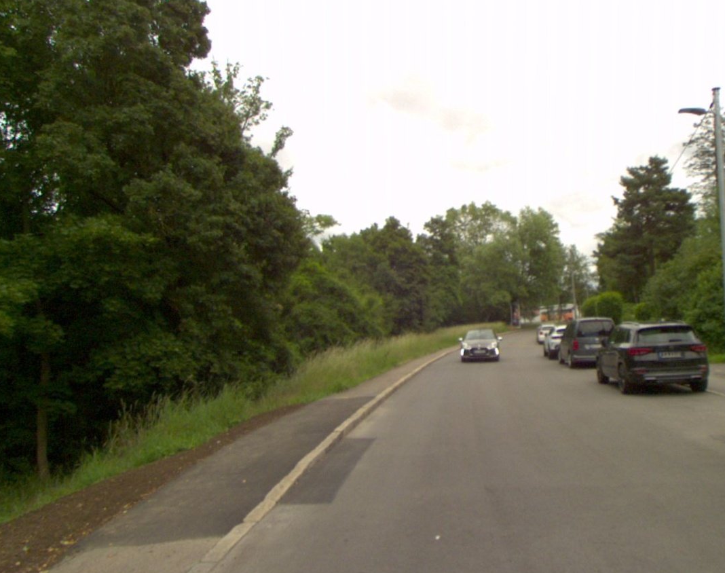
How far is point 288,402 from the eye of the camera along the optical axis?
15269 mm

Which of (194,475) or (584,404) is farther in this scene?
(584,404)

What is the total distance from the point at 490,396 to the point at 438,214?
5354 centimetres

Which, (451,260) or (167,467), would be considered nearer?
(167,467)

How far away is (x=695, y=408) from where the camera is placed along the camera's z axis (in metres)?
12.4

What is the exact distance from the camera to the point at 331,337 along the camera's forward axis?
3031 centimetres

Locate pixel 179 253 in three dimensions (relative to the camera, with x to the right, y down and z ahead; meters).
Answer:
(-4.47, -0.77, 16.34)

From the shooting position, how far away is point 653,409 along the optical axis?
12361mm

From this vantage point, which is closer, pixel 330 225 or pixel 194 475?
pixel 194 475

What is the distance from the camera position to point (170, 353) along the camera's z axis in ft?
46.4

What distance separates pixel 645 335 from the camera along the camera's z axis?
47168mm

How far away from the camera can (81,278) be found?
15036 mm

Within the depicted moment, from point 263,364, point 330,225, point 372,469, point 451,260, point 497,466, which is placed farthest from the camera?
point 451,260

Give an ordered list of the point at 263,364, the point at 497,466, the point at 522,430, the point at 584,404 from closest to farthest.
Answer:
the point at 497,466
the point at 522,430
the point at 584,404
the point at 263,364

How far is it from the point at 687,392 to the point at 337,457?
780 cm

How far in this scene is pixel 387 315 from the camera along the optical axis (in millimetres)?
40345

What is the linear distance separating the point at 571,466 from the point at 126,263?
10255 mm

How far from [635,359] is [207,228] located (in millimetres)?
9779

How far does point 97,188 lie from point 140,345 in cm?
343

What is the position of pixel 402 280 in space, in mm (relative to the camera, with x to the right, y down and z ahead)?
(3440, -338, 48376)

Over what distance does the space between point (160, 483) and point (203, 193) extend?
7.96 meters

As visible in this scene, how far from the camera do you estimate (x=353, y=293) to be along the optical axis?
3366cm

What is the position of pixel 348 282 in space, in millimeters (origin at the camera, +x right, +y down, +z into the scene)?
(-626, -176, 40669)
